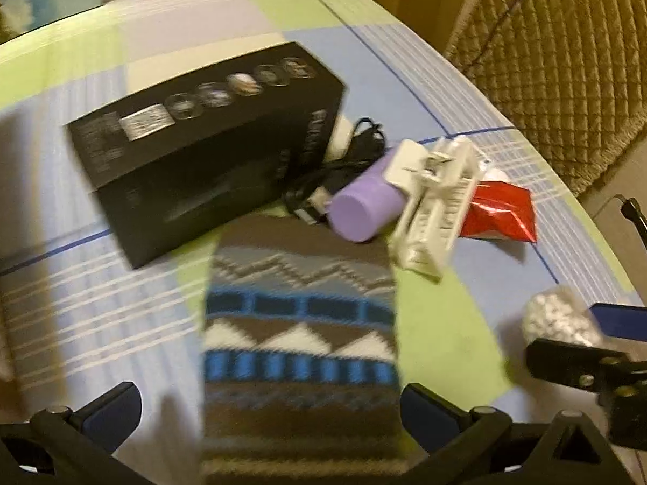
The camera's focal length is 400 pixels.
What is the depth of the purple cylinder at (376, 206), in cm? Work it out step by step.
Physical size ~ 2.7 cm
Edge pixels: (355, 180), (388, 221)
Size in pixels = sqrt((388 - 355)**2 + (221 - 180)**2) = 53 px
Distance from the camera = focal length * physical size / size in pixels = 400 * 2.7 / 53 = 20.4 cm
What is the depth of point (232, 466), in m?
0.15
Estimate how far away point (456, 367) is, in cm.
19.4
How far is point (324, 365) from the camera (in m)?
0.17
